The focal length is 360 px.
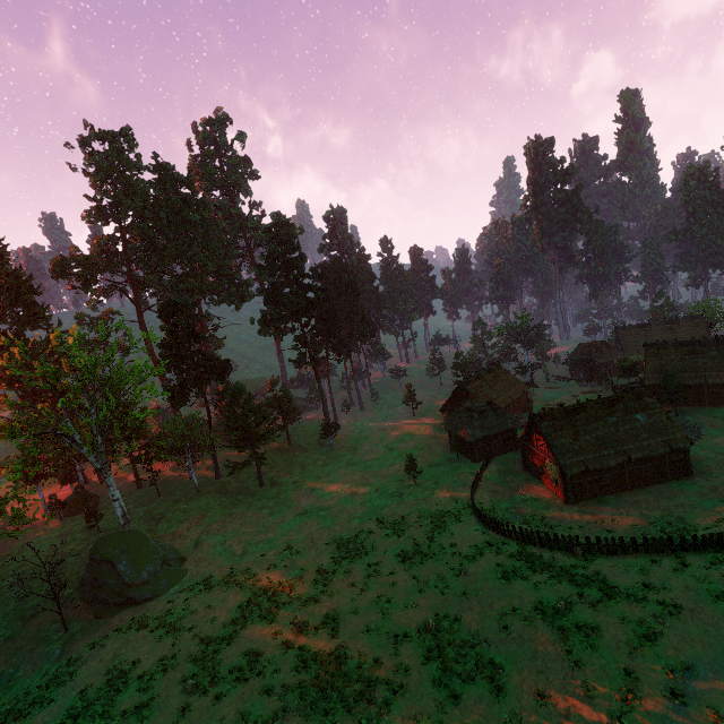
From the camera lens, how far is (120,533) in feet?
112

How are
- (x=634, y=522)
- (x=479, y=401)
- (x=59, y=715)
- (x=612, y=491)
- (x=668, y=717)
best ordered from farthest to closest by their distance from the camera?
(x=479, y=401)
(x=612, y=491)
(x=634, y=522)
(x=59, y=715)
(x=668, y=717)

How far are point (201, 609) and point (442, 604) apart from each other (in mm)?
18447

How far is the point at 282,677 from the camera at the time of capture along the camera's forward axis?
2103cm

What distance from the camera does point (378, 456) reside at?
51.4 metres

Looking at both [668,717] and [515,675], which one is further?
[515,675]

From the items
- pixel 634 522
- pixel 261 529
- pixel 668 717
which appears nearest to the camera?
pixel 668 717

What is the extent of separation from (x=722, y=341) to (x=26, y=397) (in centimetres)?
9769

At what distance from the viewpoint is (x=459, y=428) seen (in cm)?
4578

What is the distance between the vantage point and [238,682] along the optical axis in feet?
69.3

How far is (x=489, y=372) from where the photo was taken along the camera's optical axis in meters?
58.6

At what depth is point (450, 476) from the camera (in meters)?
41.4

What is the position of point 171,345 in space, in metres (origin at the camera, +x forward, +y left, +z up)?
(43.44, 22.87, 1.97)

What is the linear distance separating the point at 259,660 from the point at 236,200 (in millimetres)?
77265

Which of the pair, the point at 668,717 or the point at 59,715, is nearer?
the point at 668,717

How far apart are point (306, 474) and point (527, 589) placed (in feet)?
108

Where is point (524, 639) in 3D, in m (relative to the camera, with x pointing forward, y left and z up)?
(19.69, -8.83, -15.10)

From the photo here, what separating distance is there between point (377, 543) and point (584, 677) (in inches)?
706

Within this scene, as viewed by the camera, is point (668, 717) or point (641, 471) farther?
point (641, 471)

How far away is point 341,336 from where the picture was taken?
64.1m

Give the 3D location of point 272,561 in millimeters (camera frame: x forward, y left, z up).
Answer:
(32812, 8152, -18098)

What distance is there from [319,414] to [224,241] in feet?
118

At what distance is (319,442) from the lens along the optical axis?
192 feet
